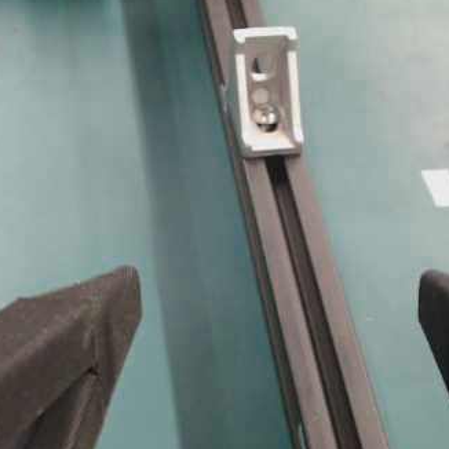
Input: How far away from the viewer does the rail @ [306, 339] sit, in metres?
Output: 0.225 metres.
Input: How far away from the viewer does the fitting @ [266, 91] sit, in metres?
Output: 0.275 metres.
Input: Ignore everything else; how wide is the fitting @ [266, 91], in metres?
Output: 0.019 metres.
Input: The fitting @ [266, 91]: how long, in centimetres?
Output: 3.8 centimetres.
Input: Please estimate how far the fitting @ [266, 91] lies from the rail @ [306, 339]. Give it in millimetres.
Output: 89 millimetres.
